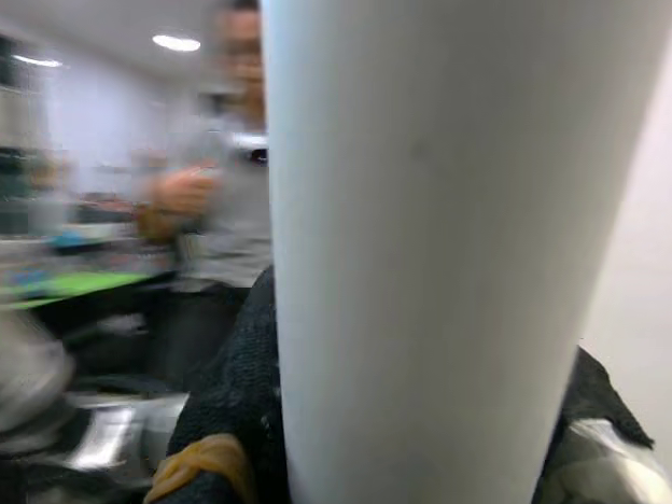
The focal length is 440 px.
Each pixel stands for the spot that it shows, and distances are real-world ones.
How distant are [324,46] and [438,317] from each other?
30 mm

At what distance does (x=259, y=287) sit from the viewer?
0.084m

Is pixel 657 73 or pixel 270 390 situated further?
pixel 270 390

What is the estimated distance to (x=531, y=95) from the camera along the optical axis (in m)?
0.039

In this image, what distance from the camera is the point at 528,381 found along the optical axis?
0.182 feet

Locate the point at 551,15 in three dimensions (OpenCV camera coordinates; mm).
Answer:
(19, -20, 37)

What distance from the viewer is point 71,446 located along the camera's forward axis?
311 millimetres

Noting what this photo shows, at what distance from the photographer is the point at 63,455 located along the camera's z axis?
0.305 m

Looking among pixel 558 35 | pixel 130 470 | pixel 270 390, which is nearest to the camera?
pixel 558 35

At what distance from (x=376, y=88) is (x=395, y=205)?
1.1 cm

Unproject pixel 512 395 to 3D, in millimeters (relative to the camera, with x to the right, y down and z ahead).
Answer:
(23, 18, 56)

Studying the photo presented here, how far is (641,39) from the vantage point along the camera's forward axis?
3.9cm

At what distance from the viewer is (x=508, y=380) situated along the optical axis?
0.176ft

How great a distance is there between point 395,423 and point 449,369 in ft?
0.038

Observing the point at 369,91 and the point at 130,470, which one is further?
the point at 130,470

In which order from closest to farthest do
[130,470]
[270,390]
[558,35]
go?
1. [558,35]
2. [270,390]
3. [130,470]

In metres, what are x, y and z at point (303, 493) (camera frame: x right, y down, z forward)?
(-0.005, 0.035, 0.063)

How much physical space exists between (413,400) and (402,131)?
1.29 inches

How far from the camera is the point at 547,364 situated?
0.056 m

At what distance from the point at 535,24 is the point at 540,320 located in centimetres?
3.1

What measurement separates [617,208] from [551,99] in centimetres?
2.0

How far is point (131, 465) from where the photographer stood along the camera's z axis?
0.311m
